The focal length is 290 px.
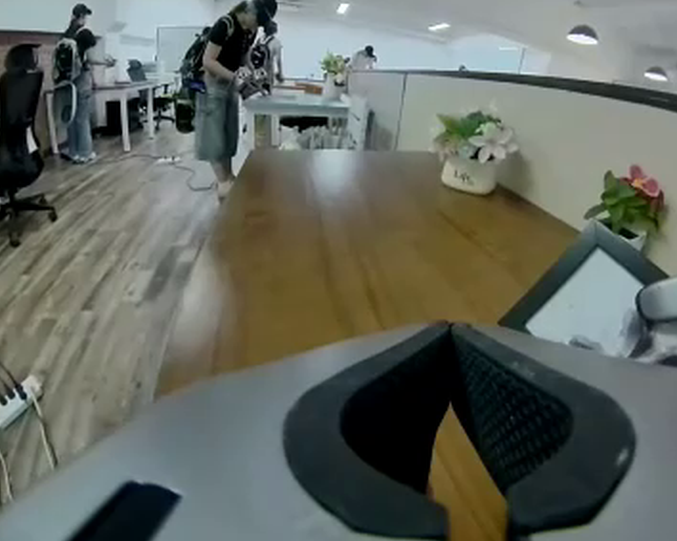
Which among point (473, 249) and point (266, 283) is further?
point (473, 249)

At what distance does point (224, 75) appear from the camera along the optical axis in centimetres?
172.5

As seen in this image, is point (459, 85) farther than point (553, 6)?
No

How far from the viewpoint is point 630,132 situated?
25.0 cm

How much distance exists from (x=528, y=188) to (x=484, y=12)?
4.86 meters

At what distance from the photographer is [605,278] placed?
5.47 inches

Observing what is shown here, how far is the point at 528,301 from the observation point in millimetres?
176

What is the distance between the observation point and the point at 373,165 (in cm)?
68.8

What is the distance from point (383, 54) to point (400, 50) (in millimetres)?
311

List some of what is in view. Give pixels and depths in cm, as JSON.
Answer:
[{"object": "long wooden table", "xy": [343, 247], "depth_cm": 38.7}]

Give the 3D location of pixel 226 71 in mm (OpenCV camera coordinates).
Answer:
(-854, -1255, 1709)

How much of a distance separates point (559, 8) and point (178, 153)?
20.486ft

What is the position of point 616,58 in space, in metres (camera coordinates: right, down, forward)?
(4.678, -3.527, 2.469)

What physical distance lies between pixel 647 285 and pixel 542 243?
0.955ft

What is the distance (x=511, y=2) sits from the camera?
106.31 inches

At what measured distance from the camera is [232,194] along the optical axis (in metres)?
0.52

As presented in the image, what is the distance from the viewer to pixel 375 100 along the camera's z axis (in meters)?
1.61

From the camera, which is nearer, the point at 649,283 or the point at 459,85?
the point at 649,283
